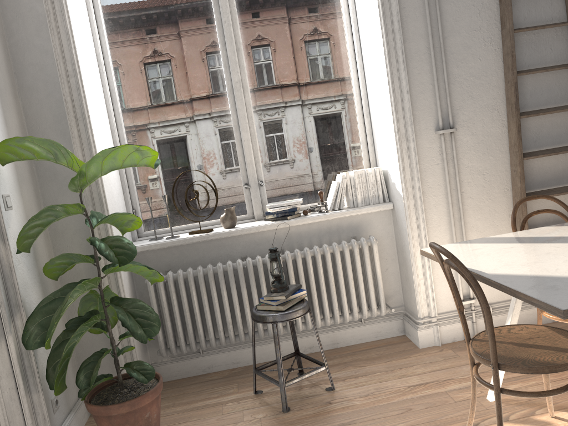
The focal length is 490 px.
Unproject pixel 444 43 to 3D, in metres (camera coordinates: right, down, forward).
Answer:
(0.99, -1.07, 3.02)

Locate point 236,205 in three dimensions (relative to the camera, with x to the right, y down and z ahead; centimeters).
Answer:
(-34, -8, 349)

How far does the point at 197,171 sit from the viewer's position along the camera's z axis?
3.44 m

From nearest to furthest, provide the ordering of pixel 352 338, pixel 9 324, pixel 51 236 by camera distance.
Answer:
pixel 9 324, pixel 51 236, pixel 352 338

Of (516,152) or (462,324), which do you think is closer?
(462,324)

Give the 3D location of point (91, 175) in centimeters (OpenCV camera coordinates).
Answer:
(-95, -21, 243)

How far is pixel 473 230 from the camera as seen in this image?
3.16m

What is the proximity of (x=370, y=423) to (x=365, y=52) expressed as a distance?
2.33 meters

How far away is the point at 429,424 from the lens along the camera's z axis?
233 cm

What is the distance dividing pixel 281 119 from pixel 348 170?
60 cm

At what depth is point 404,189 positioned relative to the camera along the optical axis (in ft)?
10.1

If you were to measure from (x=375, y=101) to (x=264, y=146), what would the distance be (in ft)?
2.70

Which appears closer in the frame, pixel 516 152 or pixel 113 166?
pixel 113 166

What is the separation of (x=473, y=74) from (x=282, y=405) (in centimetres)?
228

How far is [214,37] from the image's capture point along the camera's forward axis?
3363mm

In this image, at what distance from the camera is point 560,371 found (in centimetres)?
179

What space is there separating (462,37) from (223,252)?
79.9 inches

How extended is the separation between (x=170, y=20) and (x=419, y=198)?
203 cm

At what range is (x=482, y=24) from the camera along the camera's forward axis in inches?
120

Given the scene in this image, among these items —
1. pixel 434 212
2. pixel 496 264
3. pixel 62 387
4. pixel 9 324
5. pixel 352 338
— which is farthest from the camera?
pixel 352 338

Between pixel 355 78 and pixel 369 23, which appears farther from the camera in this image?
pixel 355 78

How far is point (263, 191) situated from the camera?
11.4ft

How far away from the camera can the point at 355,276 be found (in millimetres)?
3305
